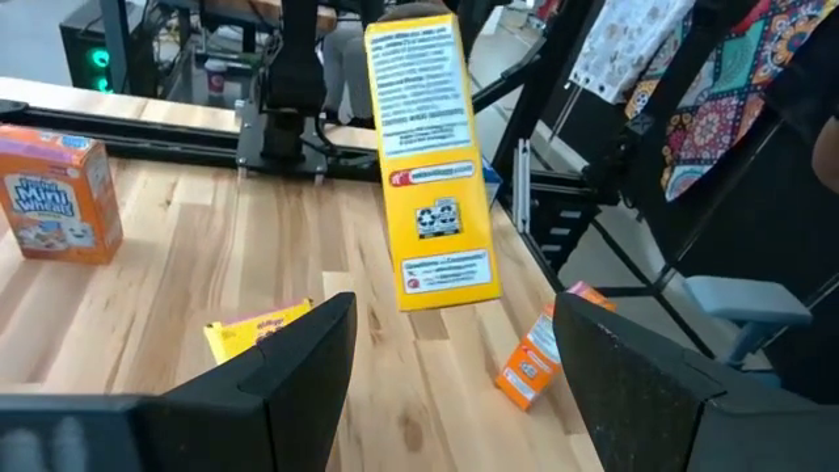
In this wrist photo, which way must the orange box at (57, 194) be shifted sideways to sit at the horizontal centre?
right
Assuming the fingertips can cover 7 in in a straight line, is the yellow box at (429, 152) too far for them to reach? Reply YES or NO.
NO
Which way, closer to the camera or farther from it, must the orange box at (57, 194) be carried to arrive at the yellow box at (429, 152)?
closer
